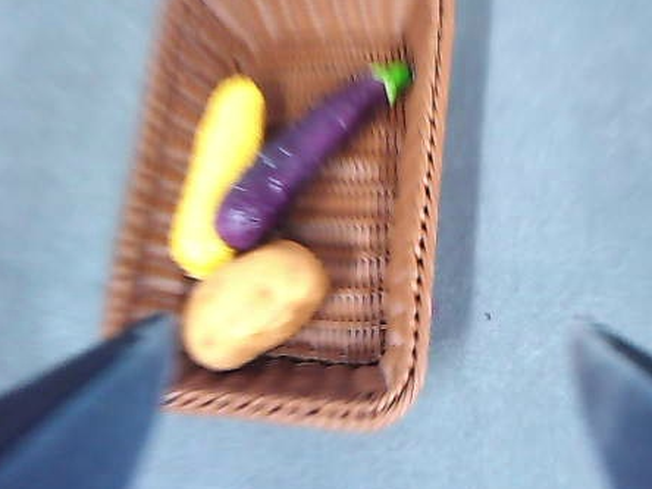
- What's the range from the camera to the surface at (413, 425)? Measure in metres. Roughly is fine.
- about 0.11 m
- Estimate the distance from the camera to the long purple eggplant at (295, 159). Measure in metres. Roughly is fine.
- about 0.38 m
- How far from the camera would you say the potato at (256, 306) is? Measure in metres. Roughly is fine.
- about 0.37 m
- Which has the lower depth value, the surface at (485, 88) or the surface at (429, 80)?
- the surface at (429, 80)
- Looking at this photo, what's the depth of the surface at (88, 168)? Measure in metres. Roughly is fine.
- about 0.50 m
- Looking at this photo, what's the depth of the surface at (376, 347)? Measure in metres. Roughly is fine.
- about 0.41 m
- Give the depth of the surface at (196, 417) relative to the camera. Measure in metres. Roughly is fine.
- about 0.44 m
